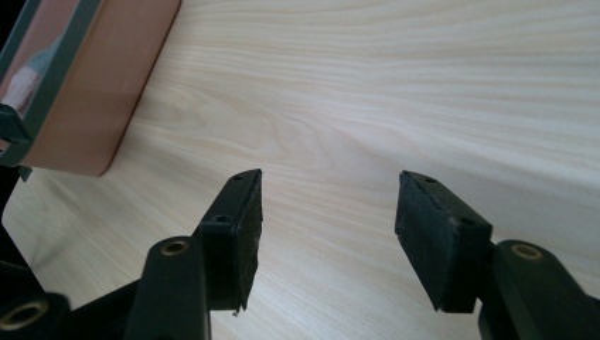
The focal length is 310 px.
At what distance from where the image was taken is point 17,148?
0.276 metres

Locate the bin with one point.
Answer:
(85,91)

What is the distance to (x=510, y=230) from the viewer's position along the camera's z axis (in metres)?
0.141

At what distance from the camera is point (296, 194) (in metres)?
0.209

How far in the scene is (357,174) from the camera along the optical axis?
189 millimetres

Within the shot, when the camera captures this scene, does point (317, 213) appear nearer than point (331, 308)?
No

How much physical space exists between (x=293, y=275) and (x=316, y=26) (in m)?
0.187

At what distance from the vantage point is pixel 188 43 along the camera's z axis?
0.338 metres

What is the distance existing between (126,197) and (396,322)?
28.6 cm

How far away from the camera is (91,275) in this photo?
31.4cm

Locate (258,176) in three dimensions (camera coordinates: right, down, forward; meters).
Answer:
(-0.014, 0.002, 0.102)

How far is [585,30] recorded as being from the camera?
147 millimetres

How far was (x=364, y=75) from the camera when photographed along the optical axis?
206 mm

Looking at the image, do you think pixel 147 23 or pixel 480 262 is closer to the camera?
pixel 480 262

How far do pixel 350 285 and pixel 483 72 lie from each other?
0.453 feet

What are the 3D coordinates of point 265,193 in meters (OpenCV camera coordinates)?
(-0.025, 0.017, 0.224)

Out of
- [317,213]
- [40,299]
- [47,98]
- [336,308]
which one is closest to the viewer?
[40,299]
